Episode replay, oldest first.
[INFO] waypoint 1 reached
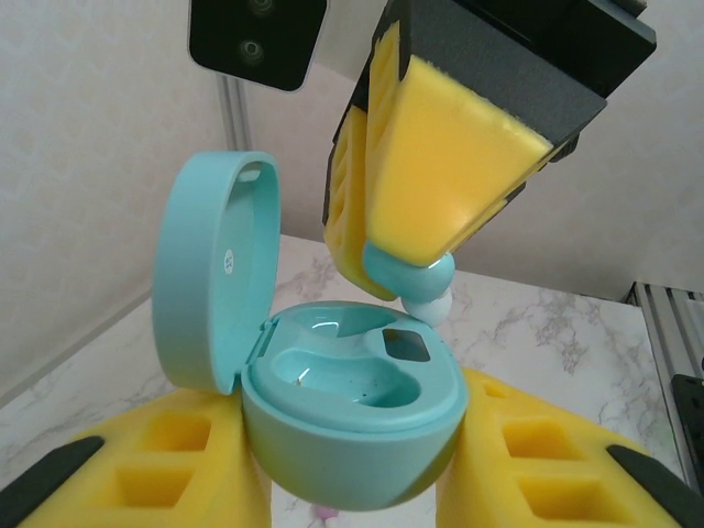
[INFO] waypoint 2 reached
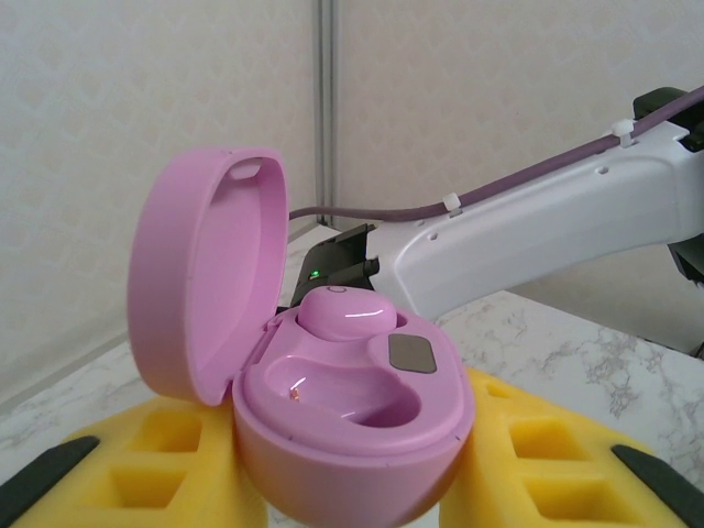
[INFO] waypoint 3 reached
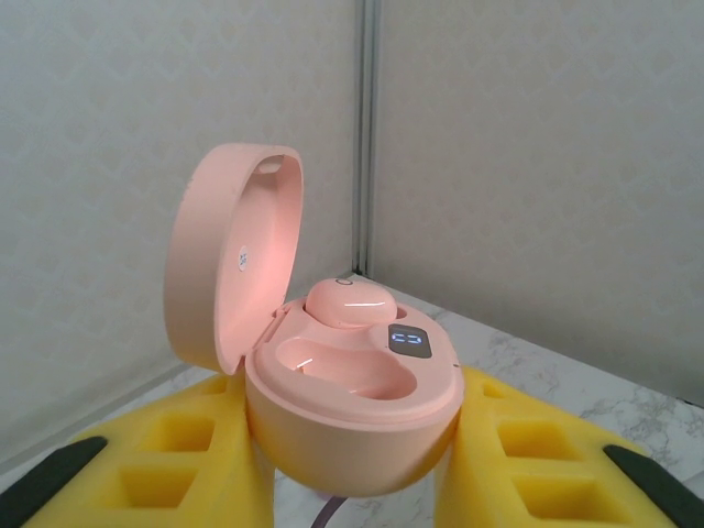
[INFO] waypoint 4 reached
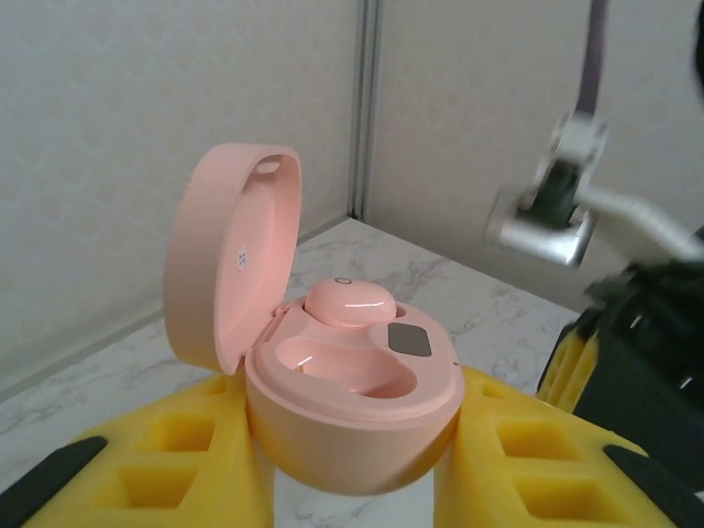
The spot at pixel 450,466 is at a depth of 6.9cm.
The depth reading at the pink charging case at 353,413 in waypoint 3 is 6.1cm.
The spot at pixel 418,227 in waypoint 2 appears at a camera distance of 25.9cm.
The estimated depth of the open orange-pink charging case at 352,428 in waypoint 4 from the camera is 6.0cm.
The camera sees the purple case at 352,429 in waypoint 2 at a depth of 5.7cm.
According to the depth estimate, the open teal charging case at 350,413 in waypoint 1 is 5.9cm from the camera.
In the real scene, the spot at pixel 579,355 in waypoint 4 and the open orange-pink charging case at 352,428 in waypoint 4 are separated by 16.2cm, point to point.
